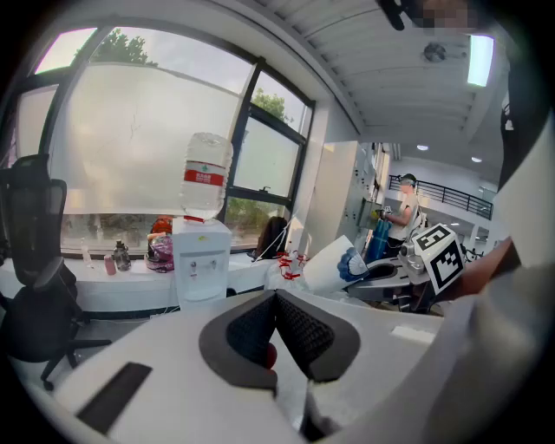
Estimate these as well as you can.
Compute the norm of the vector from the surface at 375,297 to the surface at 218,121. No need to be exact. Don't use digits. One hundred fifty-one centimetres.
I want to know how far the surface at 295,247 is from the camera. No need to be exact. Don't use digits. One hundred sixty-two centimetres.
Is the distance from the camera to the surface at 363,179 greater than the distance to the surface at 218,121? Yes.
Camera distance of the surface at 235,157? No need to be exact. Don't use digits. One hundred twelve centimetres.
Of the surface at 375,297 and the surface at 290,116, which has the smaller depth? The surface at 375,297.
